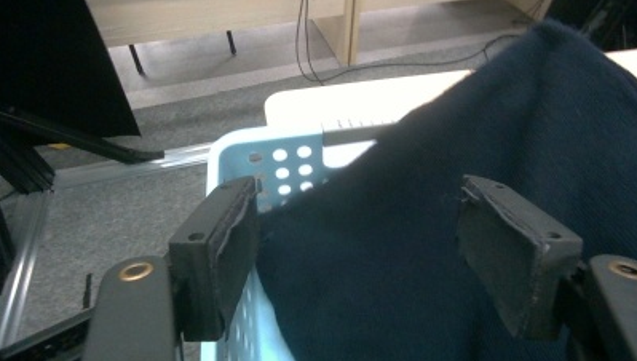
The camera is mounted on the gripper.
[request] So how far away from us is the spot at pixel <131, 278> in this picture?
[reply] 2.5 in
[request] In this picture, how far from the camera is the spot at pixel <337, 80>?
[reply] 58.8 in
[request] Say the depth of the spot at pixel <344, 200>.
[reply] 8.2 in
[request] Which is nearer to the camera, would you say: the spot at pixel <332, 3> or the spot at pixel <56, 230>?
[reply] the spot at pixel <56, 230>
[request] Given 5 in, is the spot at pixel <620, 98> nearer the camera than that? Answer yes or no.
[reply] no
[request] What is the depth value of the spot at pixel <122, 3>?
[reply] 43.6 in
